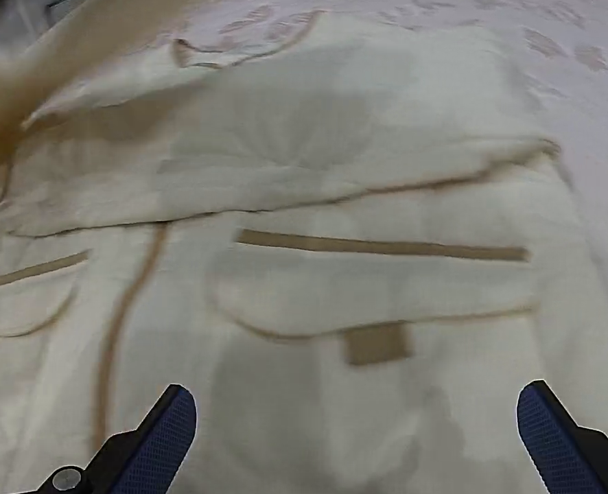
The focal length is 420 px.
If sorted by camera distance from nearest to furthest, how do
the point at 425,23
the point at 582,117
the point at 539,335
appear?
the point at 539,335 → the point at 582,117 → the point at 425,23

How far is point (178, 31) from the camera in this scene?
57.2 centimetres

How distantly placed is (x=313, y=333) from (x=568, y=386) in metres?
0.116

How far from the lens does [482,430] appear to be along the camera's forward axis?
145 mm

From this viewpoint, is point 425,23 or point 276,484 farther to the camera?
point 425,23

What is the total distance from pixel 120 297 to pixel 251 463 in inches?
4.94

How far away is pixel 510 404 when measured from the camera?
148mm

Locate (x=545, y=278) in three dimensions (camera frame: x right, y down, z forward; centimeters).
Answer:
(12.0, 1.5, 18.7)

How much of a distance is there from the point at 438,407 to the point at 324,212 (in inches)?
5.07

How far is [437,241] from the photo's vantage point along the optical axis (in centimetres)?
21.4

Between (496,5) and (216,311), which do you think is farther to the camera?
(496,5)

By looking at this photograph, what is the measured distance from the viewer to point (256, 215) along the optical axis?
25.2 centimetres

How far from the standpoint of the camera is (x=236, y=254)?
0.764ft

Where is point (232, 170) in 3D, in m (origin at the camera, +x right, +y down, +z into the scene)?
(-0.049, -0.052, 0.285)

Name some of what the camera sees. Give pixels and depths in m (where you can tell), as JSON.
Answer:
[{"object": "cream jacket", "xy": [327, 239], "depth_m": 0.228}, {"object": "lifted sleeve", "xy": [31, 88]}]

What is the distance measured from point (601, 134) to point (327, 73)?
0.803ft

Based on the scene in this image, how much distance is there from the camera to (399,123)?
0.279 metres

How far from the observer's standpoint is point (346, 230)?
0.231 metres
